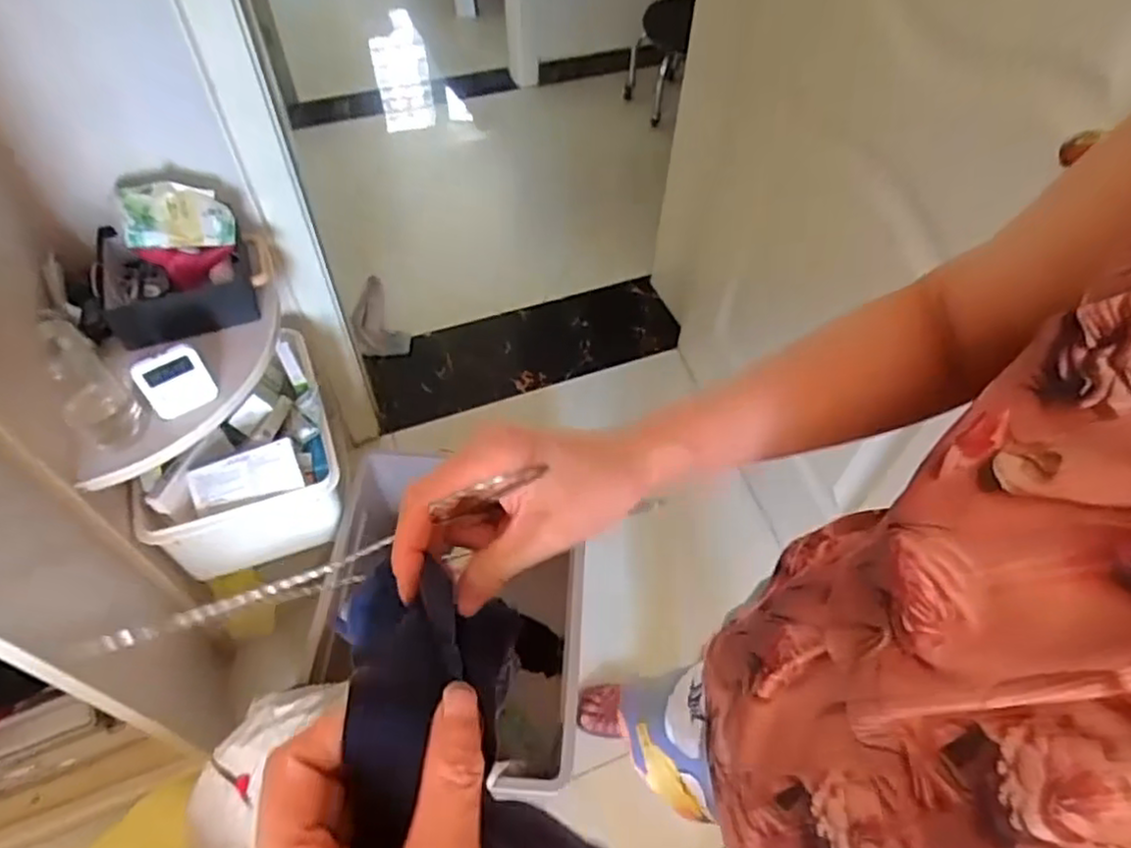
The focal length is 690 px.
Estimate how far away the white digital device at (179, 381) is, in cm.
84.7
